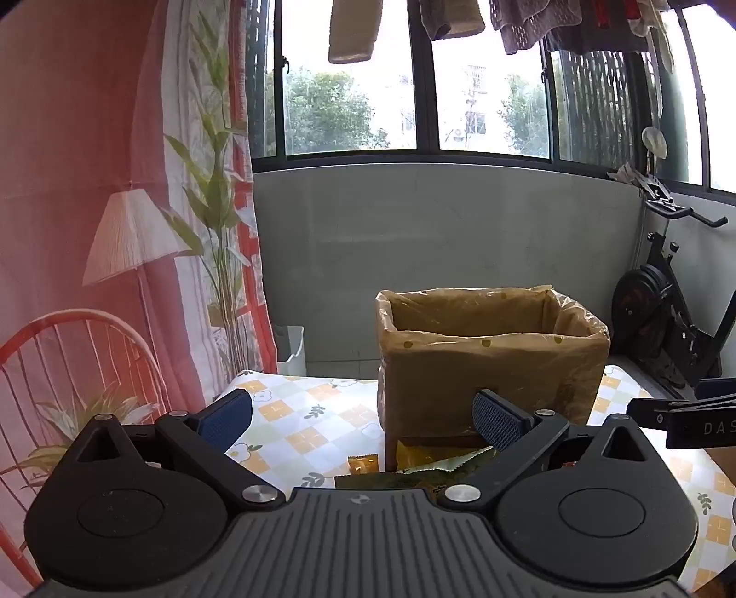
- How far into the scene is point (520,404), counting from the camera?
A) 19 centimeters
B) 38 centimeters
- B)
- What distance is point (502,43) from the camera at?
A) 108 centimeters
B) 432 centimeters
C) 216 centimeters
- A)
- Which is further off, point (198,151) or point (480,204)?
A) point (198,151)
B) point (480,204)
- B)
